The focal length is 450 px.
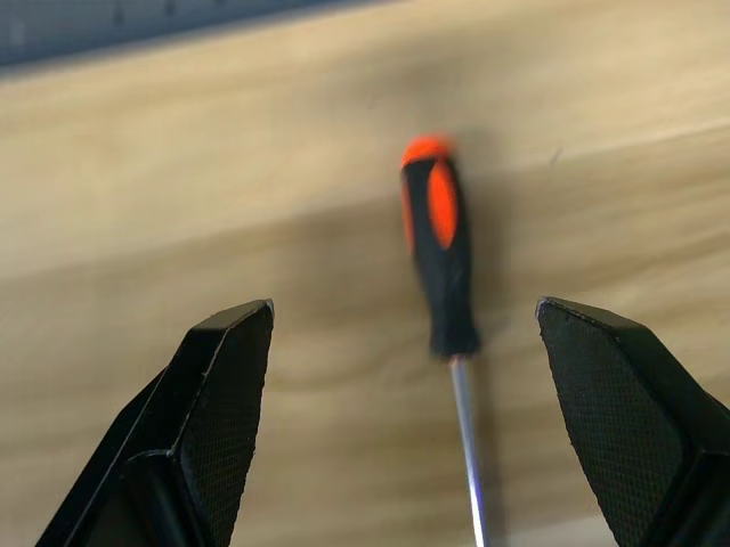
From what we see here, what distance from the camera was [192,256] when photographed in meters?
0.172

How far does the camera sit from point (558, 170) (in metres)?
0.177

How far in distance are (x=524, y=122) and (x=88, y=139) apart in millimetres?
185

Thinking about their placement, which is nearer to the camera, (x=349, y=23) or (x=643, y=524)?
(x=643, y=524)

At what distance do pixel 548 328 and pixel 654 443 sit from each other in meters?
0.039

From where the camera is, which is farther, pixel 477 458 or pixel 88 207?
pixel 88 207

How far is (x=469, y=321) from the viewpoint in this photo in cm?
15.5

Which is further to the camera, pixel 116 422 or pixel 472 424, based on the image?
pixel 472 424

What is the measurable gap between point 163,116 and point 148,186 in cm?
3.4

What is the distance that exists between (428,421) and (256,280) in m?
0.079

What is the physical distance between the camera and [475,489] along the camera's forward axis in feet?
0.460

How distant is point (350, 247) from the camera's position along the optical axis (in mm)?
169

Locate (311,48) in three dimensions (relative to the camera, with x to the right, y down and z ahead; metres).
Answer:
(-0.024, -0.103, 0.201)

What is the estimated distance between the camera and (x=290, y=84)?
19.3 centimetres

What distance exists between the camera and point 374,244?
169 mm

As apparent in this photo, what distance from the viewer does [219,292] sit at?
0.167 meters

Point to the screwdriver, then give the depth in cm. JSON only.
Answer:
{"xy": [443, 275], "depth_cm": 15.3}

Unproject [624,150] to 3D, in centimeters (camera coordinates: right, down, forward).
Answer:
(10.3, -5.0, 17.7)
